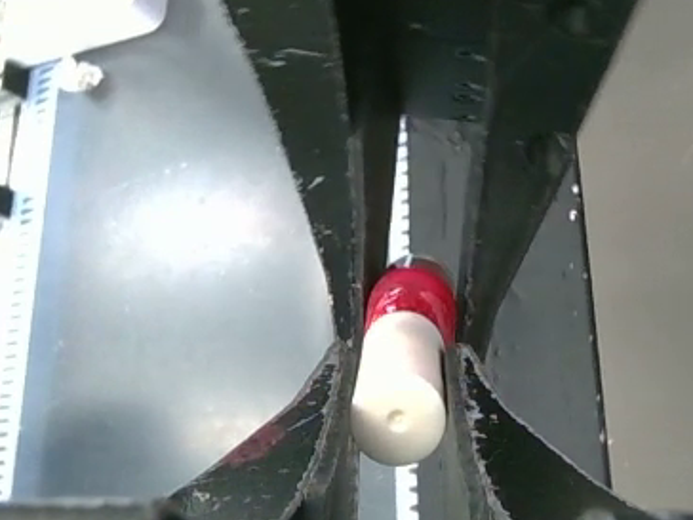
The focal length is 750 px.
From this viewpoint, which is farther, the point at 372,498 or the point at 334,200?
the point at 334,200

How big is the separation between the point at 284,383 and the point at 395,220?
5.29 inches

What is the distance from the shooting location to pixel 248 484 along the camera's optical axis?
8.4cm

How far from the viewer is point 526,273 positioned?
1.469 feet

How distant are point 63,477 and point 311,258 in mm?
263

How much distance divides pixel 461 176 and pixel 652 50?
14.2 cm

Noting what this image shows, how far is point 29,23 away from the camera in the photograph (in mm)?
715

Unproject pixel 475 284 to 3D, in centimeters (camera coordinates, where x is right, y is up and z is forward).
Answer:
(2.8, -0.5, 16.0)

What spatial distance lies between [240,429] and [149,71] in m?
0.33

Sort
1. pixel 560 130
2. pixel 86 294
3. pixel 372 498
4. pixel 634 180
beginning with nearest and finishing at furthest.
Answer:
pixel 372 498
pixel 560 130
pixel 634 180
pixel 86 294

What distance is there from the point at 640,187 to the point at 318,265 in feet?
0.72

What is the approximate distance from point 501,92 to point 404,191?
0.37m

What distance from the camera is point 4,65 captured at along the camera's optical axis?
718mm

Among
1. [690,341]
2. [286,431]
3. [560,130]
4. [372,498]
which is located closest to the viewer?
[372,498]

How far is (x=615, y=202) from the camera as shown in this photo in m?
0.43

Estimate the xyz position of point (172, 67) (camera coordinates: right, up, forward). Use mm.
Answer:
(-146, 163, 650)

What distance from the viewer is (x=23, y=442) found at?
2.050 ft

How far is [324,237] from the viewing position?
16.4cm

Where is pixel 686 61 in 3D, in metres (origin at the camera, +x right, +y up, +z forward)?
(0.206, 0.120, 0.432)

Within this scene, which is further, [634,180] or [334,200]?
[634,180]

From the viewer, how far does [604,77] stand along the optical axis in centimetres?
12.2

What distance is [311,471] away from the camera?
0.288ft

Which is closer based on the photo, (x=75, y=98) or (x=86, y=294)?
(x=86, y=294)
